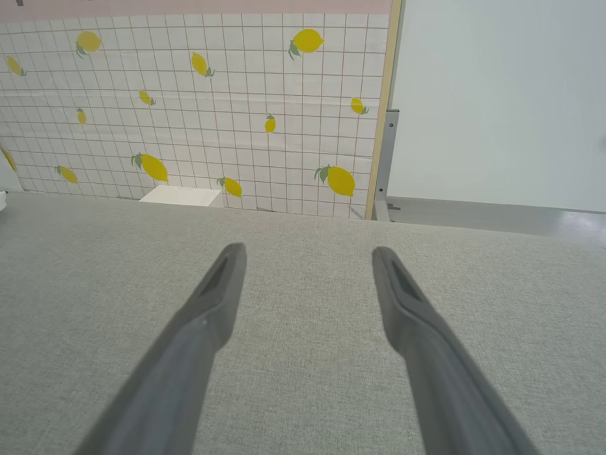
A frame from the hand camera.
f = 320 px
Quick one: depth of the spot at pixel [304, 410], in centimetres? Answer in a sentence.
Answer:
The photo places the spot at pixel [304, 410] at a depth of 22cm.
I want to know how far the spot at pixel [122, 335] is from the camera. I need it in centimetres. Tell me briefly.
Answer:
The spot at pixel [122, 335] is at a depth of 26cm.
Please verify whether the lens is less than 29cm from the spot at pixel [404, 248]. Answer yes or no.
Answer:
no
